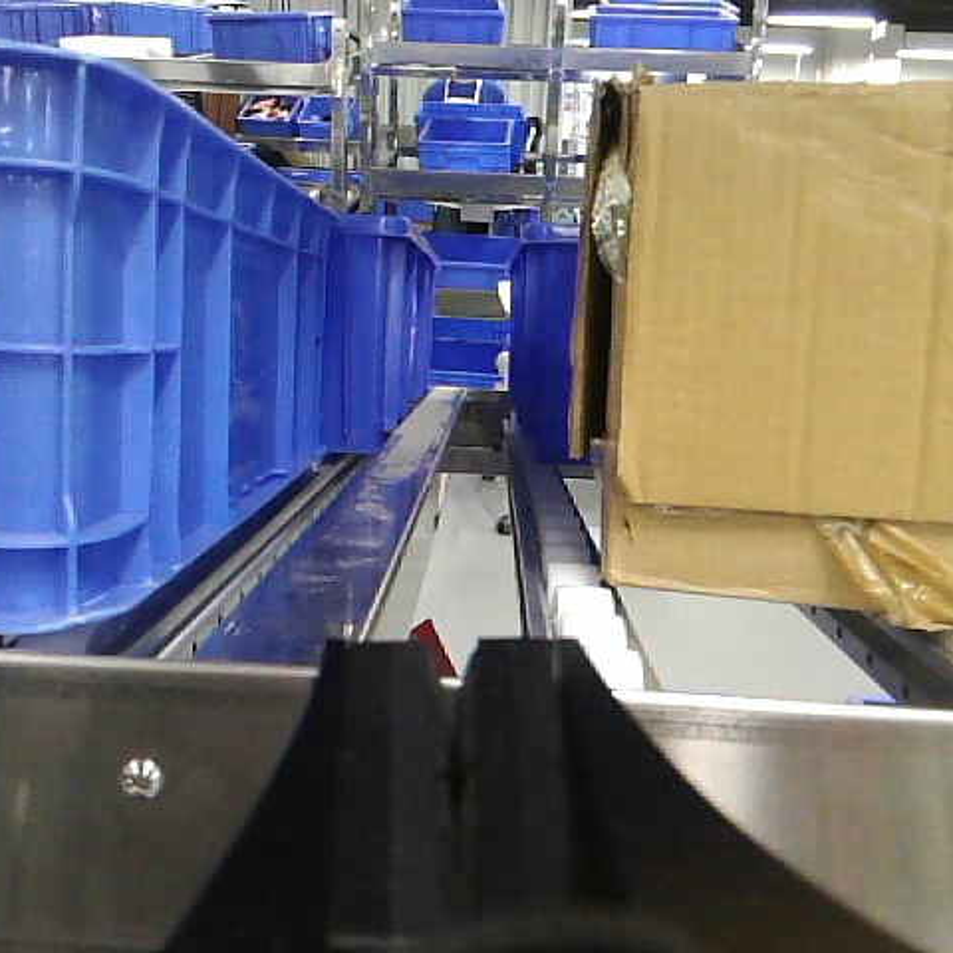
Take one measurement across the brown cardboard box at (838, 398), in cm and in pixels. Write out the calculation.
True span ≈ 19.4 cm
Edges: (838, 84), (838, 606)
Apparent span = 606 − 84 = 522 px
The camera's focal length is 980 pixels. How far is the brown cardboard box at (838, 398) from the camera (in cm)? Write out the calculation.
Depth = focal length × true span / apparent span = 980 × 19.4 / 522 = 36.4 cm
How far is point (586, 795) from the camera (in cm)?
8.4
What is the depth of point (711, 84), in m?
0.360
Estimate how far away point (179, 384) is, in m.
0.345
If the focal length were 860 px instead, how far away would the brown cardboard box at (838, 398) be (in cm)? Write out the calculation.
Depth = focal length × true span / apparent span = 860 × 19.4 / 522 = 32.0 cm
